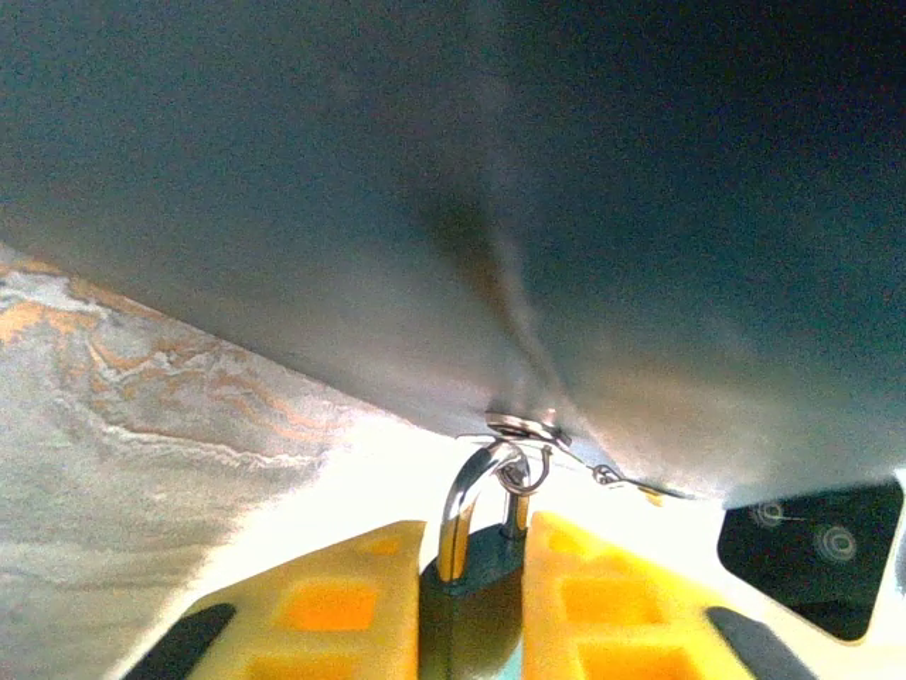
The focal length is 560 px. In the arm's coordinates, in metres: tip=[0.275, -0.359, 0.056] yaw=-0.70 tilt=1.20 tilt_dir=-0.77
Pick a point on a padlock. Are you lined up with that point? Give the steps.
Padlock: at (479, 602)
Spot straight below the gripper: (270, 484)
Offset right in the picture ≈ -0.016 m, ignoring height (the point only appears right of the landing spot because of the viewpoint)
Offset up in the picture ≈ 0.009 m, ignoring height (the point only appears below the landing spot because of the viewpoint)
Picture right, in the arm's axes = (cos(yaw), sin(yaw)) = (cos(-0.70), sin(-0.70)) = (0.765, -0.644)
Picture up, in the arm's axes = (-sin(yaw), cos(yaw)) = (0.644, 0.765)
Move = offset right × picture right + offset up × picture up = -0.016 × (0.765, -0.644) + 0.009 × (0.644, 0.765) = (-0.006, 0.017) m
New position = tip + move = (0.275, -0.359) + (-0.006, 0.017) = (0.269, -0.342) m
Distance to move = √((-0.006)² + 0.017²) = 0.018 m
Lined up (within 0.02 m)? 0.018 < 0.02, so yes
